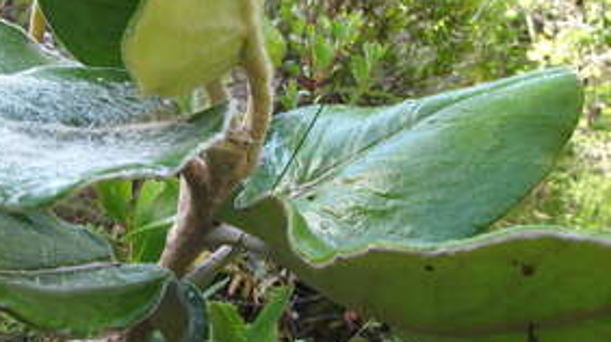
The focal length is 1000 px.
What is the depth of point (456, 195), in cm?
29.7
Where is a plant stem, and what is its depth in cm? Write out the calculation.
Location: (258, 96)
Edge pixels: (250, 174), (258, 27)
Size in the image = sqrt((258 - 250)^2 + (174 - 27)^2) = 147 px
Real size: about 4.2 cm
Depth = focal length * real size / size in the image = 1000 * 4.2 / 147 = 28.6 cm
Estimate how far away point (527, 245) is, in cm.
23.5
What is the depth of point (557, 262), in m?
0.24
